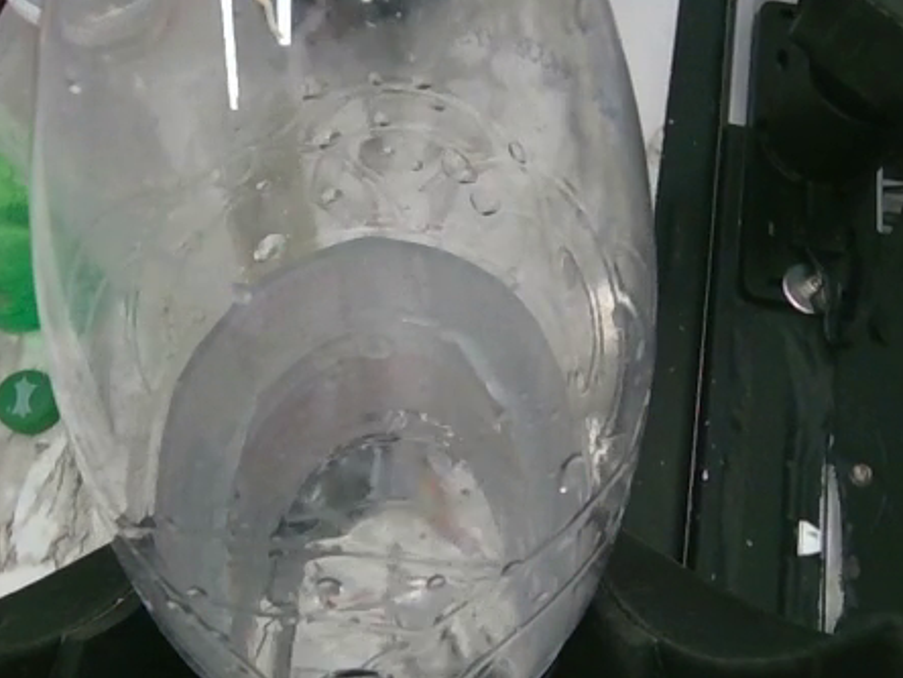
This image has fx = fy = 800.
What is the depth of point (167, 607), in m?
0.087
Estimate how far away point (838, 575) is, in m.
0.366
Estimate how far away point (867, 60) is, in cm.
32.7
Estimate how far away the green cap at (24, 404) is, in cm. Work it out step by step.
True size ≈ 3.0 cm
Edge pixels: (17, 374), (32, 435)
Size in the image = √((32 − 17)² + (435 − 374)²) = 63 px
Distance = focal length × true size / size in the image = 800 × 3.0 / 63 = 38.1 cm
